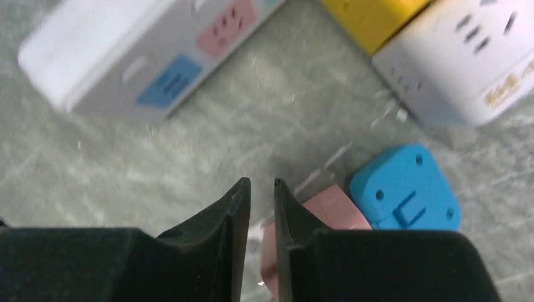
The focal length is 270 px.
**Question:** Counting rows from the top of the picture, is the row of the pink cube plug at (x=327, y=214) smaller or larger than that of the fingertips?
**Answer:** The row number is larger for the pink cube plug at (x=327, y=214).

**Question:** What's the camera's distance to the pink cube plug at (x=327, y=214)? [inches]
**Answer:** Roughly 5.8 inches.

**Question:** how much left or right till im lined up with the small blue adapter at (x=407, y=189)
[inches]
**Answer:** 3.3 inches right to line up with the small blue adapter at (x=407, y=189).

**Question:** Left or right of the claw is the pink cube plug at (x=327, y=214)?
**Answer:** Hmm, right.

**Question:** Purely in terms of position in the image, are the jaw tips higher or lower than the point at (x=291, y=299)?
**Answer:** The jaw tips are higher in the image.

